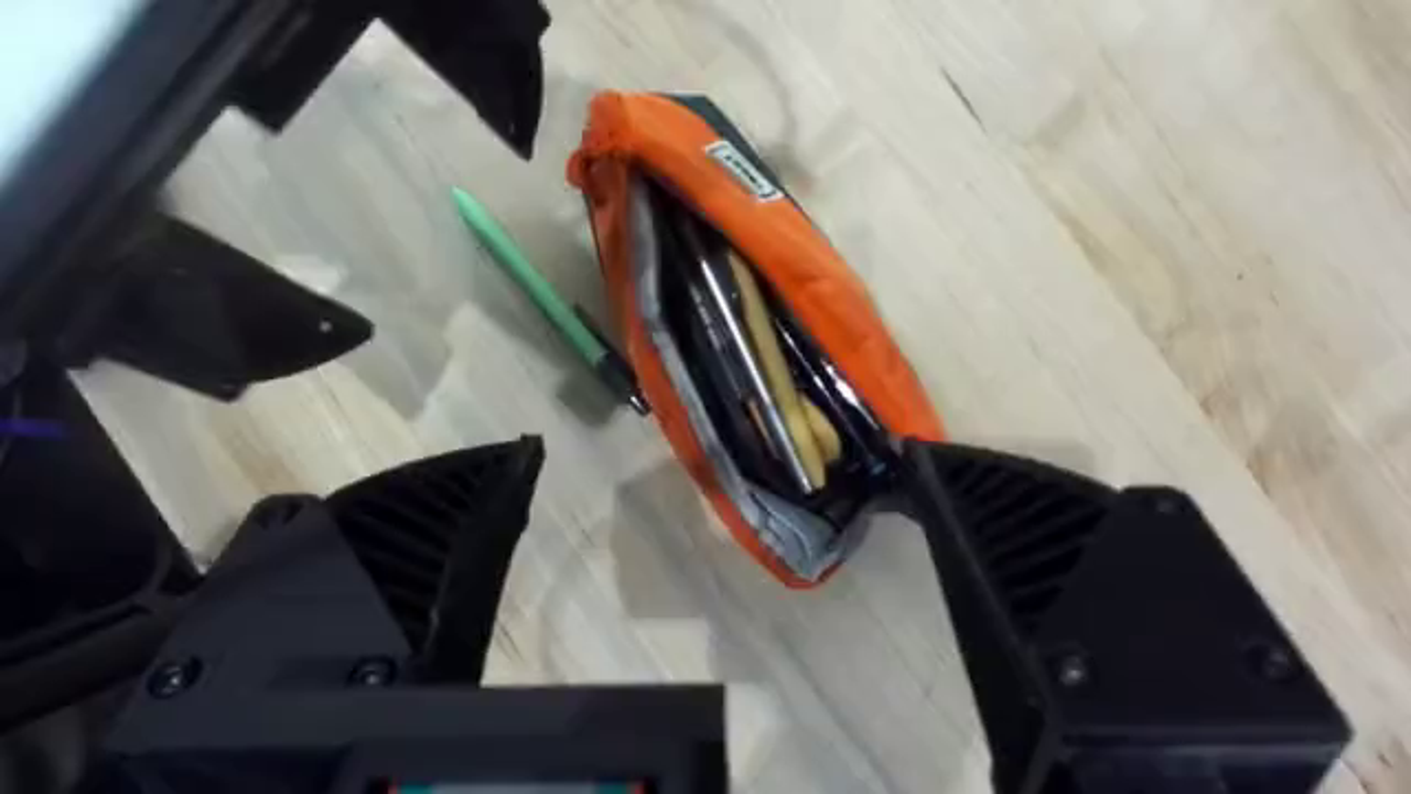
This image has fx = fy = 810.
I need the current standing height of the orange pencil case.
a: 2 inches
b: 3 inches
b
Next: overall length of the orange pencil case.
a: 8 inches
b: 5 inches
a
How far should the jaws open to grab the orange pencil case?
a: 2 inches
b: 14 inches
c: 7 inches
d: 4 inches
d
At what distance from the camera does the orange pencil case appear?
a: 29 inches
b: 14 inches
b
